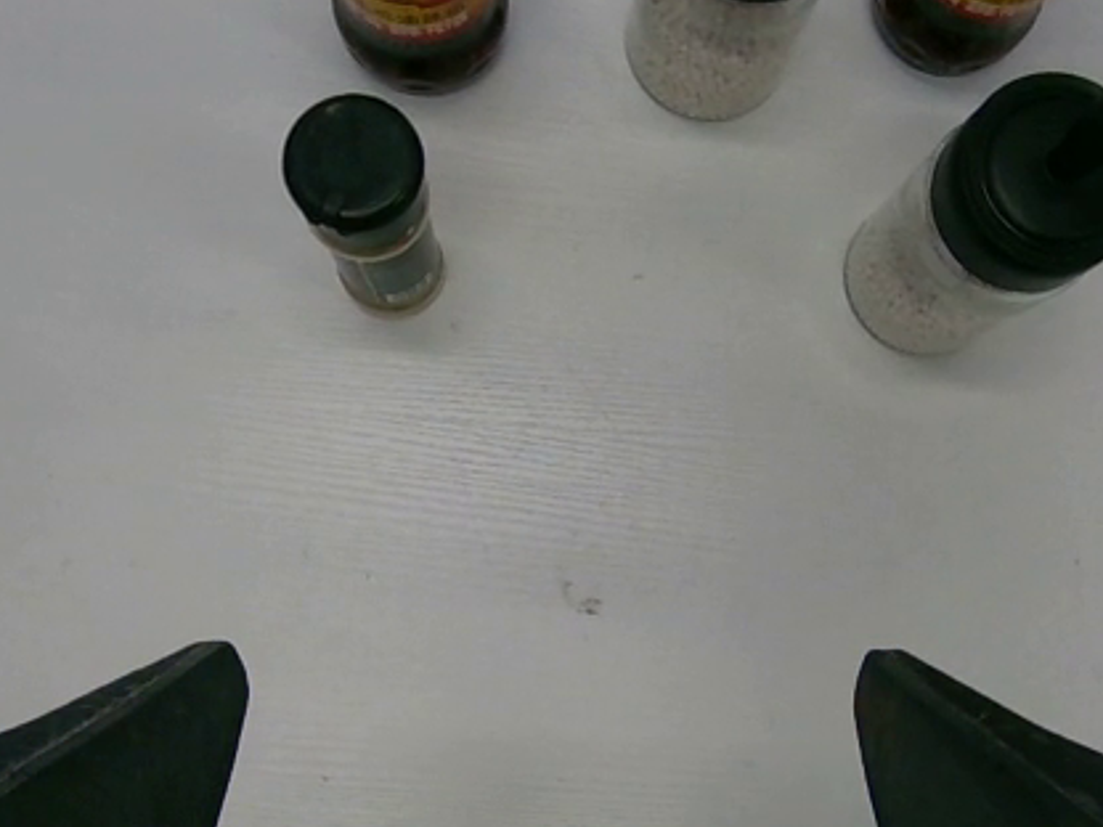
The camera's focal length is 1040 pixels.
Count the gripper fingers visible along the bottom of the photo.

Two

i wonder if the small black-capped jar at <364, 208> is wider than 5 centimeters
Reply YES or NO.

NO

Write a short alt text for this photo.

Seasoning jars and dark bottles on a white surface

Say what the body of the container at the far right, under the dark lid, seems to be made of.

Clear glass or plastic

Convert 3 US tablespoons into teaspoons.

Three US tablespoons equal 9 teaspoons.

